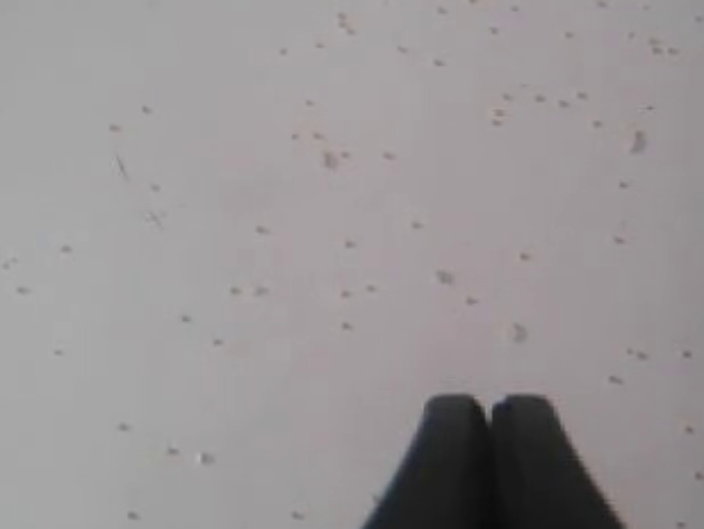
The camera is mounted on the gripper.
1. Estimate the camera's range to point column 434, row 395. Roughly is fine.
About 28 centimeters
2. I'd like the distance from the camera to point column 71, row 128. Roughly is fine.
About 29 centimeters
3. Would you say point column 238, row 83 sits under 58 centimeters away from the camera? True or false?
True
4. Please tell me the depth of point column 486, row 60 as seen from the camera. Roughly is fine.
About 29 centimeters
